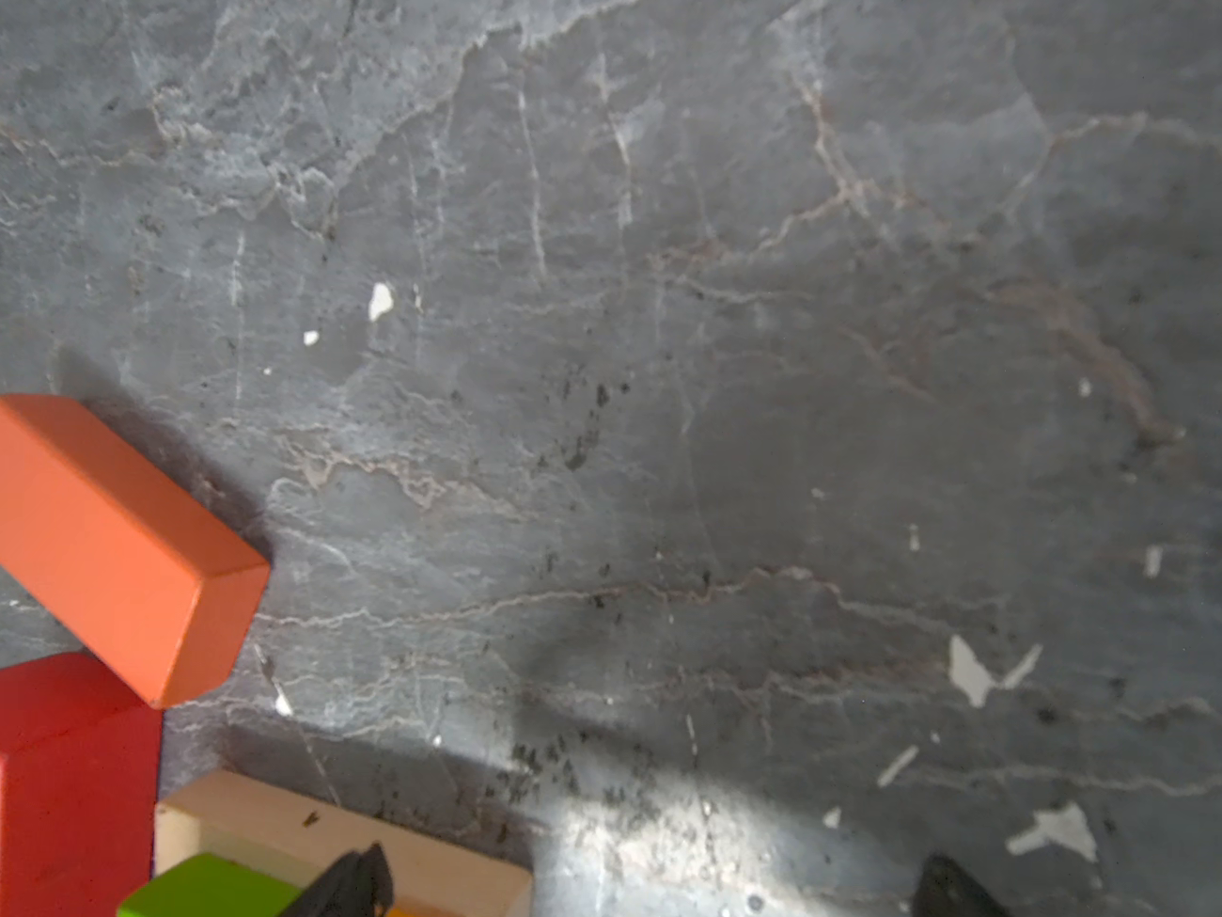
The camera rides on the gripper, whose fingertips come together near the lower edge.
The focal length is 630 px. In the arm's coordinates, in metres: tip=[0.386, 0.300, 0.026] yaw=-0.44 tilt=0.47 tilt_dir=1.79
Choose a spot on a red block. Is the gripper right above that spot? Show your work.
Red block: pixel (31, 744)
Where the gripper would land: (666, 832)
Error right in the picture ~ -0.113 m
Error up in the picture ~ 0.012 m
Picture right, in the arm's axes = (cos(yaw), sin(yaw)) = (cos(-0.44), sin(-0.44)) = (0.905, -0.426)
Picture up, in the arm's axes = (-sin(yaw), cos(yaw)) = (0.426, 0.905)
Move = error right * picture right + error up * picture up = -0.113 * (0.905, -0.426) + 0.012 * (0.426, 0.905) = (-0.097, 0.059) m
Goal = tip + move = (0.386, 0.300) + (-0.097, 0.059) = (0.289, 0.359) m
Length of the move = sqrt((-0.097)**2 + 0.059**2) = 0.114 m
Lined up (within 0.02 m)? 0.114 >= 0.02, so no
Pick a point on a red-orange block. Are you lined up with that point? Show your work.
Red-orange block: pixel (118, 552)
Where the gripper would land: (666, 832)
Error right in the picture ~ -0.099 m
Error up in the picture ~ 0.044 m
Picture right, in the arm's axes = (cos(yaw), sin(yaw)) = (cos(-0.44), sin(-0.44)) = (0.905, -0.426)
Picture up, in the arm's axes = (-sin(yaw), cos(yaw)) = (0.426, 0.905)
Move = error right * picture right + error up * picture up = -0.099 * (0.905, -0.426) + 0.044 * (0.426, 0.905) = (-0.071, 0.082) m
Goal = tip + move = (0.386, 0.300) + (-0.071, 0.082) = (0.315, 0.382) m
Length of the move = sqrt((-0.071)**2 + 0.082**2) = 0.108 m
Lined up (within 0.02 m)? 0.108 >= 0.02, so no
